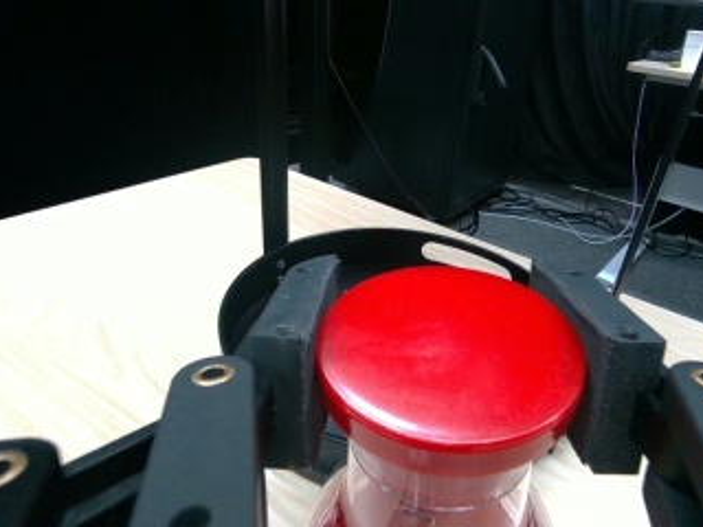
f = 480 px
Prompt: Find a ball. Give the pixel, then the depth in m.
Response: Not found

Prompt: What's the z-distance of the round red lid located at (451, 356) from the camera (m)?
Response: About 0.07 m

